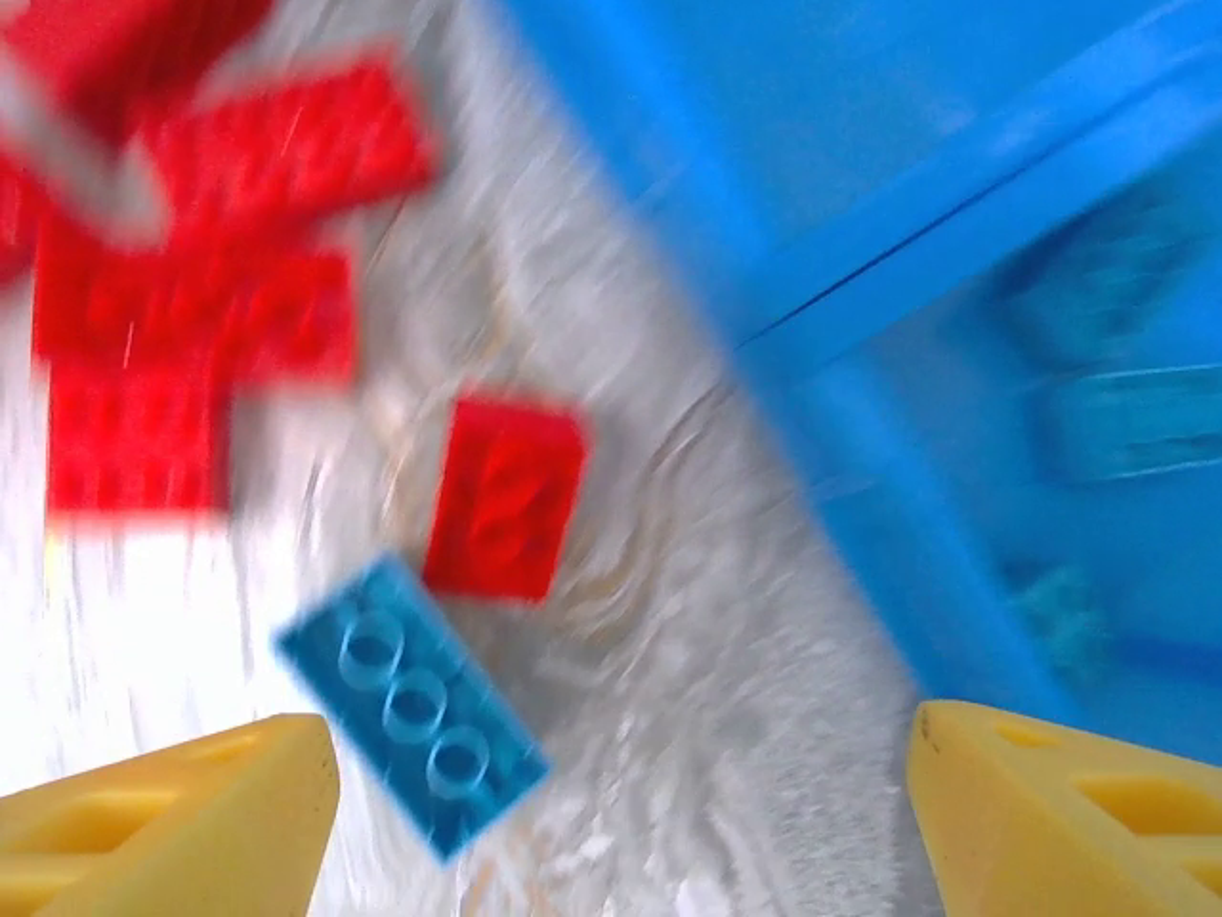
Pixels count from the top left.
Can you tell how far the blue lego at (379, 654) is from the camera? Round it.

17 cm.

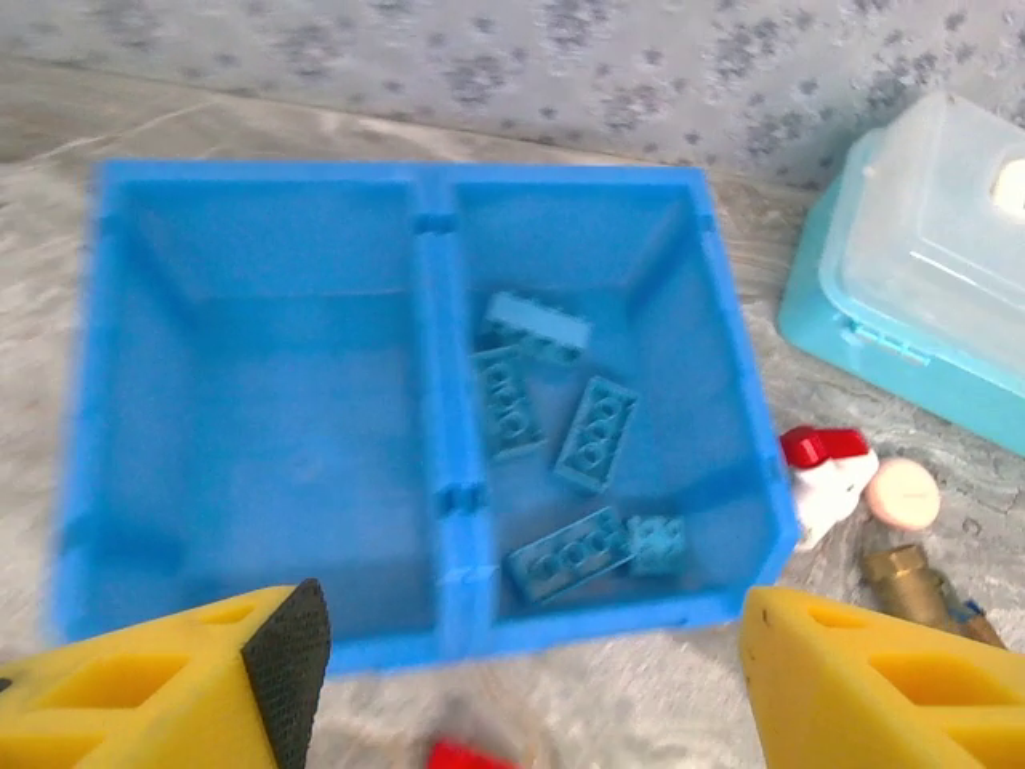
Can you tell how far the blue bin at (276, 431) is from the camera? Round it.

36 cm.

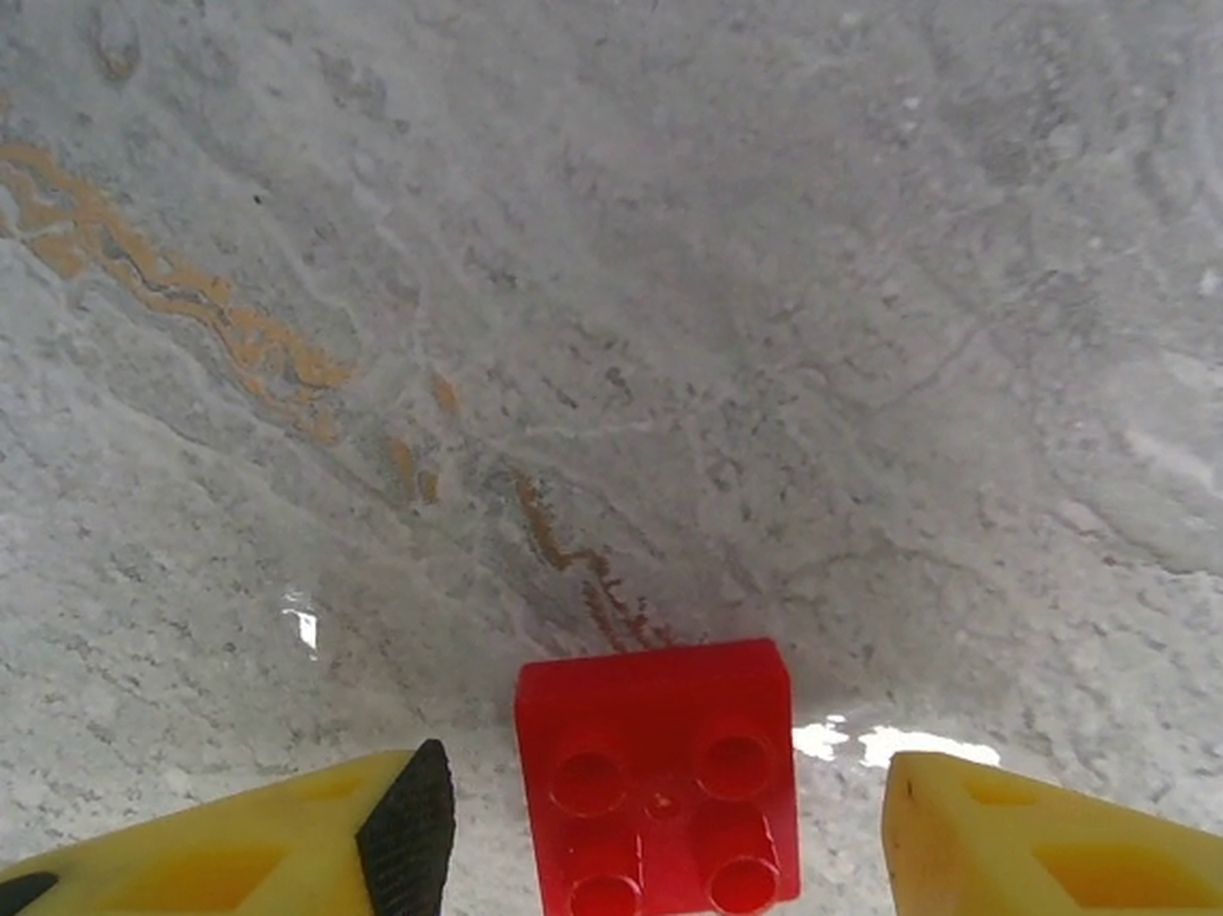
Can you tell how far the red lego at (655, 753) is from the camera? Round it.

9 cm.

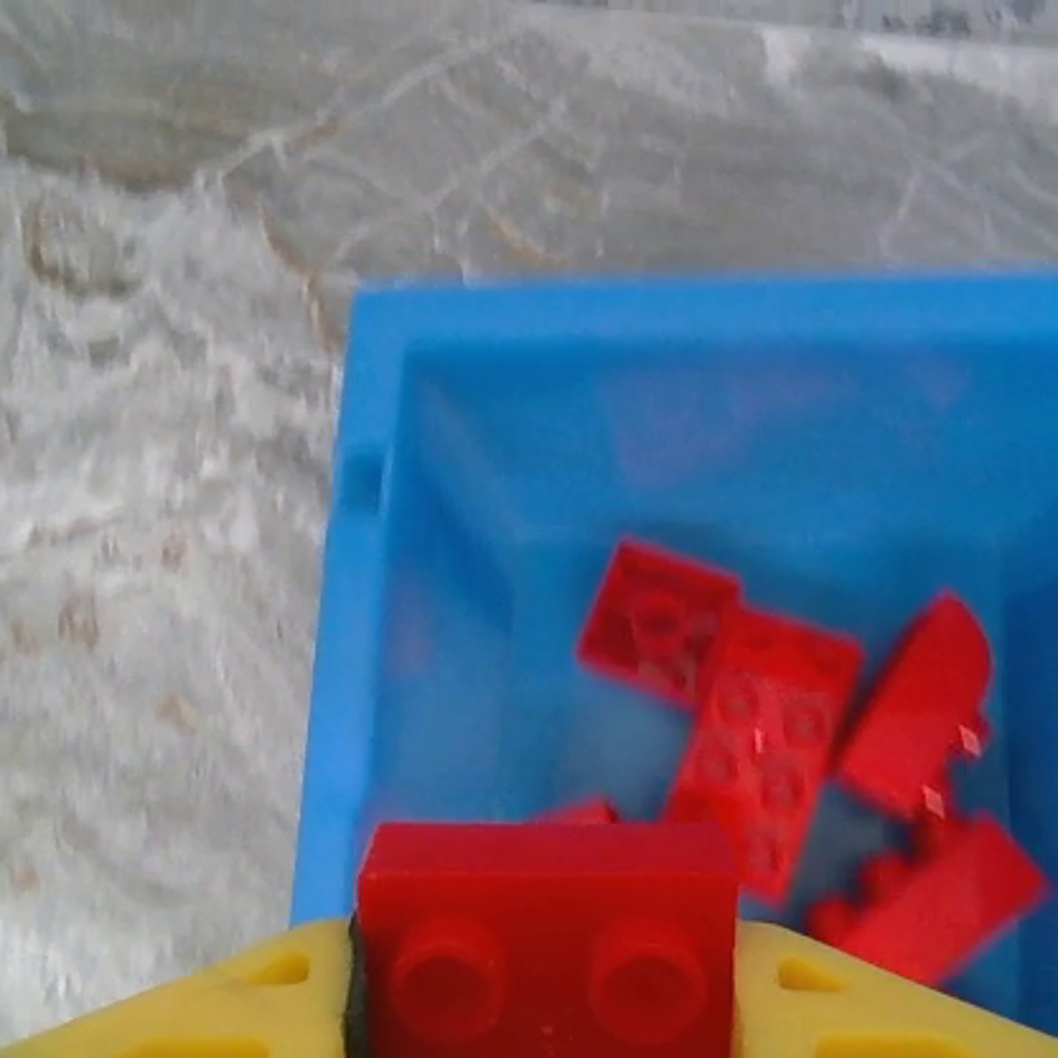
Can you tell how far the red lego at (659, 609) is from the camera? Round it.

24 cm.

